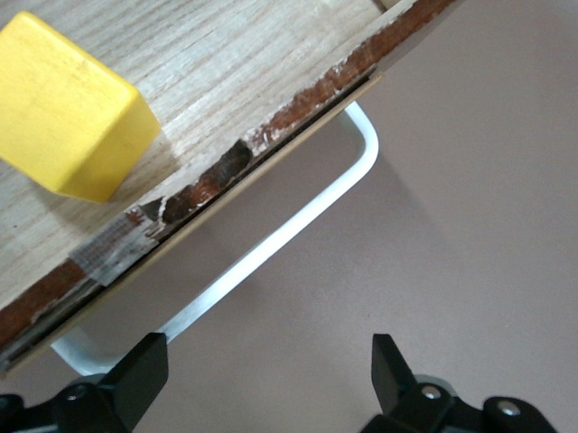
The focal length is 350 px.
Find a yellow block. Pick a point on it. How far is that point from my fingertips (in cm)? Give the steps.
Where the fingertips would meet: at (269, 352), depth ≈ 16.4 cm
Yellow block: at (77, 126), depth ≈ 12.3 cm
Ahead = object depth − fingertip depth = 12.3 − 16.4 = -4.1 cm
Right of the fingertips ≈ -6.6 cm
Down from the fingertips ≈ -9.6 cm
Distance = √(ahead² + right² + down²) = √((-4.1)² + (-6.6)² + (-9.6)²) = 12.4 cm
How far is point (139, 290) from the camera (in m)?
0.283
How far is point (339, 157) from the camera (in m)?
0.318
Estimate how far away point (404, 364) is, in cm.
12.3
